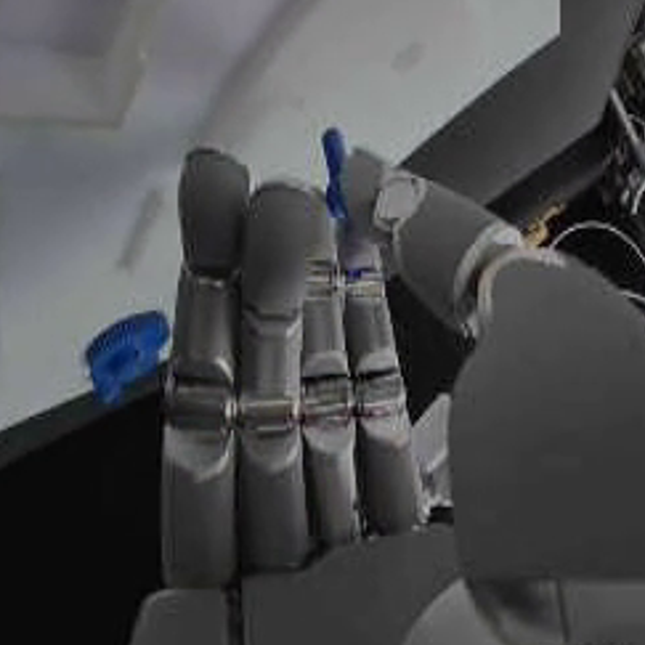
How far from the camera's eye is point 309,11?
0.10m

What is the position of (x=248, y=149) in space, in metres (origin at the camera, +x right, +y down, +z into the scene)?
(-0.035, -0.060, 0.155)

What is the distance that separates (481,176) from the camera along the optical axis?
1.384 ft

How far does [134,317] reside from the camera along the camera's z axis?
231mm

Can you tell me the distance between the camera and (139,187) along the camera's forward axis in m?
0.14

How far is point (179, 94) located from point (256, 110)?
34mm

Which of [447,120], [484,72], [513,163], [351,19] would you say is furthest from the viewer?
[513,163]

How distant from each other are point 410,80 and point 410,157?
0.11 m

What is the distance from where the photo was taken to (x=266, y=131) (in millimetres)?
151

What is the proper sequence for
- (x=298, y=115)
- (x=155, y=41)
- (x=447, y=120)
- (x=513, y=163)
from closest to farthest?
(x=155, y=41) → (x=298, y=115) → (x=447, y=120) → (x=513, y=163)

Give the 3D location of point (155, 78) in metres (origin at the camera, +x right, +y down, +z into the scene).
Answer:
(-0.056, -0.059, 0.100)

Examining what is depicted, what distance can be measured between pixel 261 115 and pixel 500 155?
1.144ft

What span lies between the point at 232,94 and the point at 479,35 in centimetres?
12.5

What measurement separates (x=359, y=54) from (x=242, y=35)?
5.2 centimetres

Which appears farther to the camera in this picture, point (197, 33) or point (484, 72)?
point (484, 72)

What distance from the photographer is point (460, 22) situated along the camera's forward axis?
0.14 metres

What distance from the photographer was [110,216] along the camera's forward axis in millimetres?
141

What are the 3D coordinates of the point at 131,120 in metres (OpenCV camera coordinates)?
(-0.067, -0.052, 0.108)

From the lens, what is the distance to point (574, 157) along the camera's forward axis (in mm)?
1029

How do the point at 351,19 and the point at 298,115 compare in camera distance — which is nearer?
the point at 351,19

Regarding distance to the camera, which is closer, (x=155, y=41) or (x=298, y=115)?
(x=155, y=41)

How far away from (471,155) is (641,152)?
902mm

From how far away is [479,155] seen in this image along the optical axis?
33.9 centimetres
